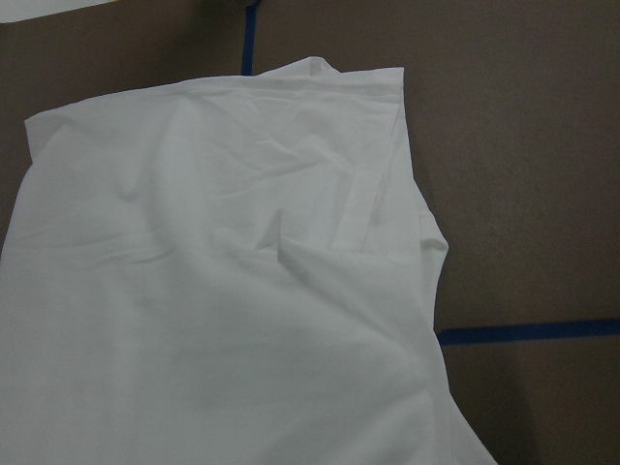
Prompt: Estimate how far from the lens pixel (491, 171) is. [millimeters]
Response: About 320 mm.

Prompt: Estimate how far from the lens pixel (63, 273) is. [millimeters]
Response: About 346 mm.

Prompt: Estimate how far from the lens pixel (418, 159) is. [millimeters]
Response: About 336 mm.

